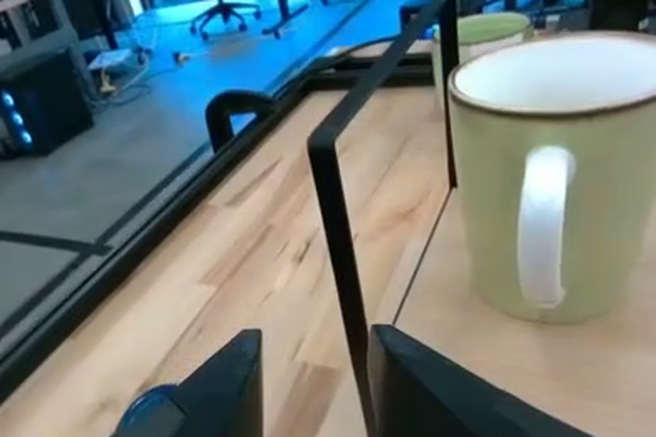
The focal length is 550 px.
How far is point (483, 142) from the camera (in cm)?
23.5
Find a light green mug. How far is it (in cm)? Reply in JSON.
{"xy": [587, 150], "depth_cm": 21.1}
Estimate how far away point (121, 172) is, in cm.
292.9
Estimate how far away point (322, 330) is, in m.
0.38
